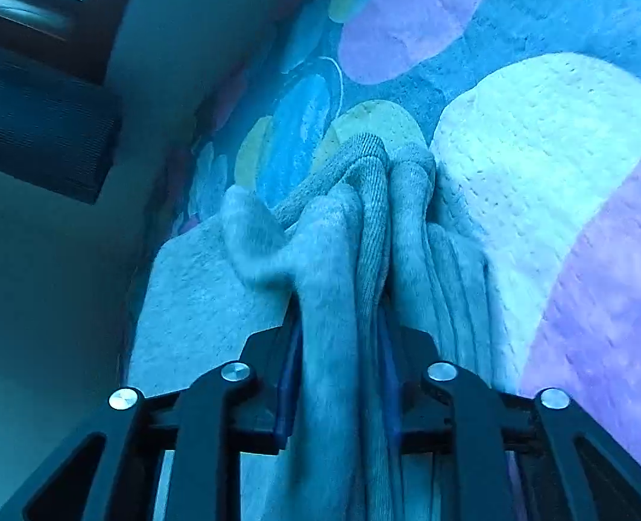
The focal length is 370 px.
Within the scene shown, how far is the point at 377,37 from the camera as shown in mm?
210

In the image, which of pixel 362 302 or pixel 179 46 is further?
pixel 179 46

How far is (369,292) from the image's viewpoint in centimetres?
11.1

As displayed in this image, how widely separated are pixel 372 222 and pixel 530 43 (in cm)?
10.3

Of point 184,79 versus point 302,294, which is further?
point 184,79

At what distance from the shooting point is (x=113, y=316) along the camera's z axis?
3.750 ft

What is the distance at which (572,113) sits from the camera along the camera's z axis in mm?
99

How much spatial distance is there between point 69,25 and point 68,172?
269mm

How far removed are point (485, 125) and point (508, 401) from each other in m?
0.11

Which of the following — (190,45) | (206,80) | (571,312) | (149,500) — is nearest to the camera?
(149,500)

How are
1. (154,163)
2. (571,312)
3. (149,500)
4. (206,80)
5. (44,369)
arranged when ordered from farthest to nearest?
(44,369), (154,163), (206,80), (571,312), (149,500)

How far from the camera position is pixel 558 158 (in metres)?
0.10

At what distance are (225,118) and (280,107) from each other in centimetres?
17.3

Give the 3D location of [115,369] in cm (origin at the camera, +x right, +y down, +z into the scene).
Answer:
(-69.2, 38.9, 108.6)

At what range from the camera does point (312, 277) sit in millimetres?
105

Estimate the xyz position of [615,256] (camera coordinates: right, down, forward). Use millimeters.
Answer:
(85, 2, 83)

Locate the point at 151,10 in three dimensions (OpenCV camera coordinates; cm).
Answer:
(-25.7, -35.2, 40.9)

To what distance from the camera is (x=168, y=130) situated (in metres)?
0.65

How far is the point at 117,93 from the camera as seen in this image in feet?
1.81

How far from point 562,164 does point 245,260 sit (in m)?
0.12

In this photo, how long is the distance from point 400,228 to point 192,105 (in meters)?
0.59

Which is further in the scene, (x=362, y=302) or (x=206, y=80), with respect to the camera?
(x=206, y=80)

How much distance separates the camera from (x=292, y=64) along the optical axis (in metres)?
0.33
